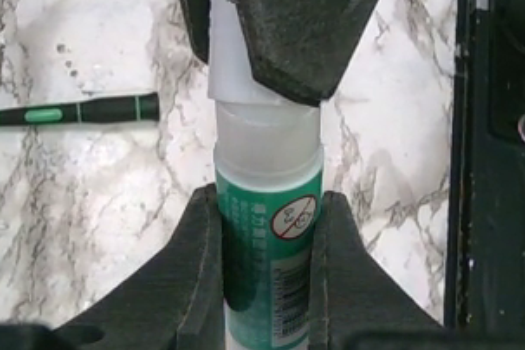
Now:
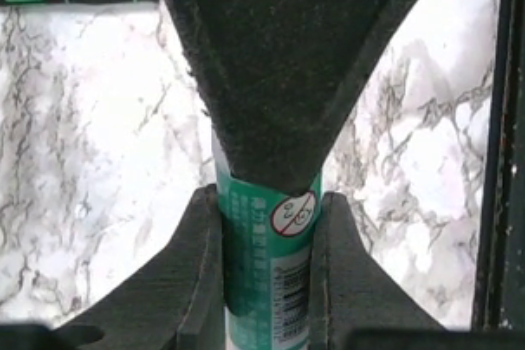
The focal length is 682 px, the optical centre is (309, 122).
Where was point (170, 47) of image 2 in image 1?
[169, 158]
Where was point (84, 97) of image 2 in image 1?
[92, 205]
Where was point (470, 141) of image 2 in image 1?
[431, 238]
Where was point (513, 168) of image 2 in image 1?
[471, 262]
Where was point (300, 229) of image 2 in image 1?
on the gripper
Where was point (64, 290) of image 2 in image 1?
out of view
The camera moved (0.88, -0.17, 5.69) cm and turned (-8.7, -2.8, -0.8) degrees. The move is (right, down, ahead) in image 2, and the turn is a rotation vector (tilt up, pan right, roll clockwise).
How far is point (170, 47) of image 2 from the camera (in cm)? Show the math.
Match in image 1: (169, 158)
Lens distortion: small
Without the rotation = (169, 158) rotated by (8.7, 2.8, 0.8) degrees = (203, 53)
Parallax in x = 203 − 170 = 33 px
Pixels from centre = 203 − 309 = -106 px
Depth = (focal length × move right − pixels from centre × move ahead) ÷ parallax = (682 × 0.88 − (-106) × 5.69) ÷ 33 = (600.16 − (-603.14)) ÷ 33 = 1203.3 ÷ 33 = 36.5 cm
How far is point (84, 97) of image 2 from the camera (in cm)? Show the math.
Match in image 1: (92, 205)
Lens distortion: small
Without the rotation = (92, 205) rotated by (8.7, 2.8, 0.8) degrees = (129, 98)
Parallax in x = 129 − 84 = 45 px
Pixels from centre = 129 − 309 = -180 px
Depth = (focal length × move right − pixels from centre × move ahead) ÷ parallax = (682 × 0.88 − (-180) × 5.69) ÷ 45 = (600.16 − (-1024.2)) ÷ 45 = 1624.36 ÷ 45 = 36.1 cm
